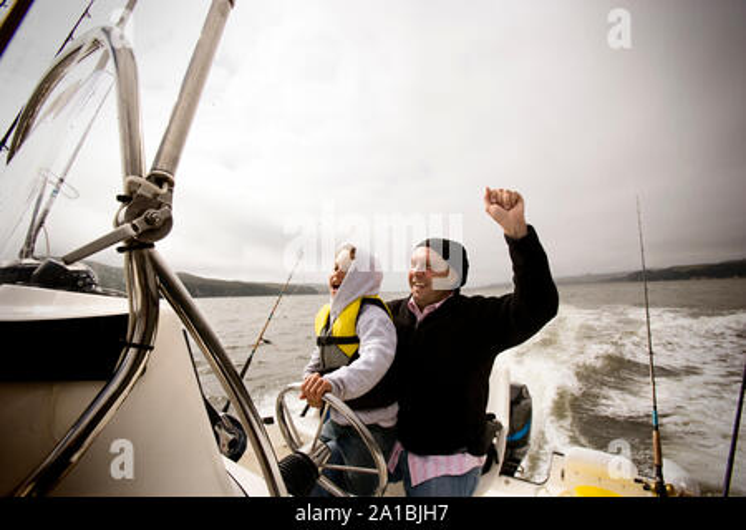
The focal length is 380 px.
From the camera's point of view, is the man in black jacket or the outboard motor farther away? outboard motor
Estimate the camera's range to the pink collared shirt. Measure in centimeters. 143.9
How far does the camera sit from the point at (47, 189), in centimeters? 99.2
